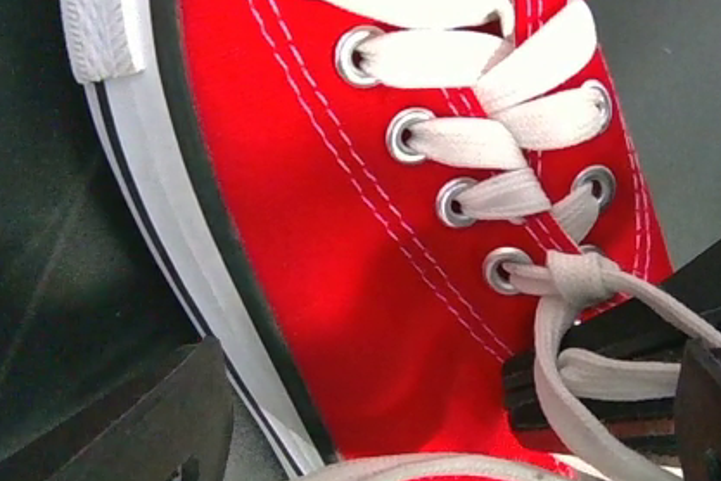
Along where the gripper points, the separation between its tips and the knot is 23 millimeters.
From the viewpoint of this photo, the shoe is 105 millimeters away.
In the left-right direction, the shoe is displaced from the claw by 18 millimeters to the left.
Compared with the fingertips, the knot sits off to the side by 21 millimeters to the right.
